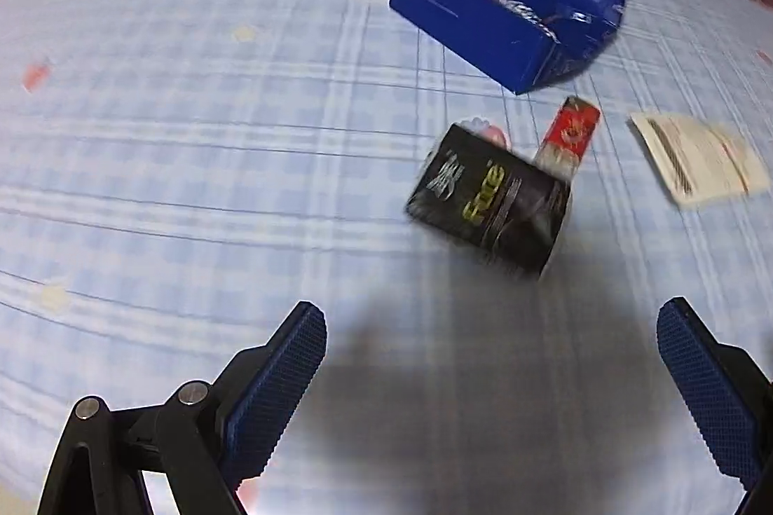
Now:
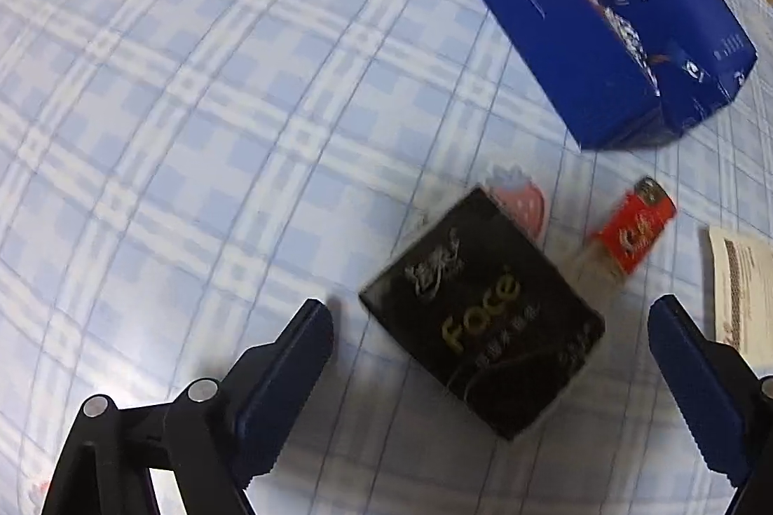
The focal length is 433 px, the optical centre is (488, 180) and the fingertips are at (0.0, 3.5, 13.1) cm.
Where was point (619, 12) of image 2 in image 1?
out of view
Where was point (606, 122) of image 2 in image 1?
[524, 71]
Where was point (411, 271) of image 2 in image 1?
[432, 183]
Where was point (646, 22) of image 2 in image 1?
out of view
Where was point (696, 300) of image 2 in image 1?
[641, 166]
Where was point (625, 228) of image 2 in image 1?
[564, 129]
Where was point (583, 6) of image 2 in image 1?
[483, 1]
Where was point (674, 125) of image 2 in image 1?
[577, 57]
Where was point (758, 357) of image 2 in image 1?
[709, 192]
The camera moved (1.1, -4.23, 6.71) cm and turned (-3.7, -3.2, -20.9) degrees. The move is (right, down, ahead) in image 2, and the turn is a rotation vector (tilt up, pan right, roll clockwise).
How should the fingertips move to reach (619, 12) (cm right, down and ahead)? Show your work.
Match in image 1: out of view, so can't triangulate
Estimated depth: about 21.4 cm
Right of the camera: about 7.1 cm
Down from the camera: about -9.1 cm
Offset = (right, down, depth) - fingertips = (7.1, -9.1, 21.4) - (0.0, 3.5, 13.1) = (7.1, -12.6, 8.3) cm
Between the fingers? no
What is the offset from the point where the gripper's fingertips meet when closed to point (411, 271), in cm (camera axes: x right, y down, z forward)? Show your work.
Match in image 1: (432, 183)
Lens distortion: small
With the camera's turn undone = (432, 183) rotated by (3.7, 3.2, 20.9) degrees = (463, 140)
Disparity in y = 140 - 271 = -131 px
Pixels from centre = 140 - 180 = -40 px
Depth = (focal length * move down - pixels from centre * move ahead) / disparity = (433 * (-4.23) - (-40) * 6.71) / (-131) = (-1831.59 - (-268.4)) / (-131) = -1563.19 / (-131) = 11.9 cm
Right of the camera = (x - centre x) * depth / focal length = (411 - 488) * 11.9 / 433 = -2.1 cm
Down from the camera = (y - centre y) * depth / focal length = (271 - 180) * 11.9 / 433 = 2.5 cm
Offset = (right, down, depth) - fingertips = (-2.1, 2.5, 11.9) - (0.0, 3.5, 13.1) = (-2.1, -1.0, -1.2) cm
Between the fingers? maybe
